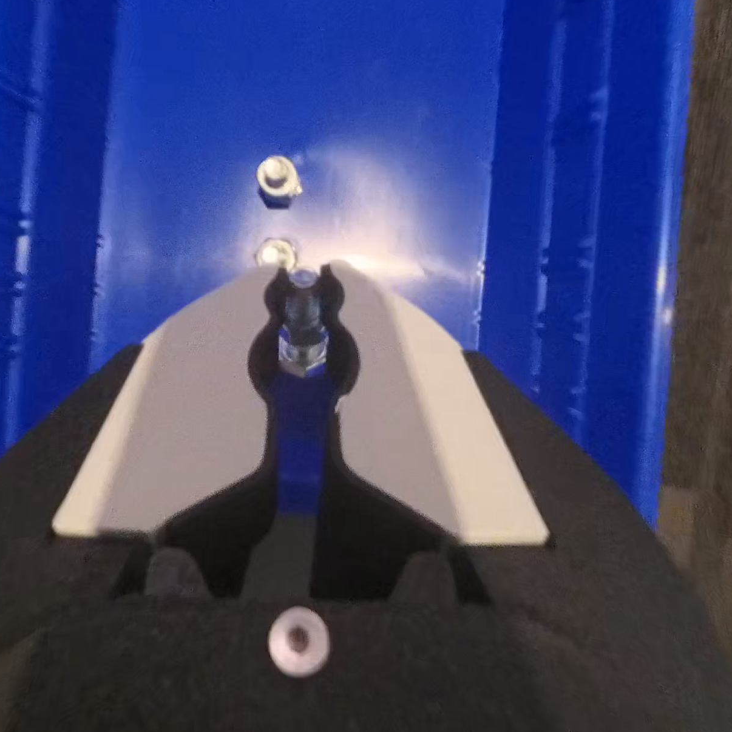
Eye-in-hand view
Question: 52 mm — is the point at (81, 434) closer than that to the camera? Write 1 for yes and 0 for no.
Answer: 0

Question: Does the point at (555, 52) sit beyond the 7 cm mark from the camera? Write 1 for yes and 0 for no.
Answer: 1

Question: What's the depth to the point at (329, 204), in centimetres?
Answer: approximately 22.2 cm

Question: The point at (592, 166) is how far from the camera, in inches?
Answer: approximately 6.3 in

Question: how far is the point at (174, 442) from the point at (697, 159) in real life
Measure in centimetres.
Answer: approximately 122.2 cm

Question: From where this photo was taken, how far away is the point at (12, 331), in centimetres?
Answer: approximately 16.5 cm

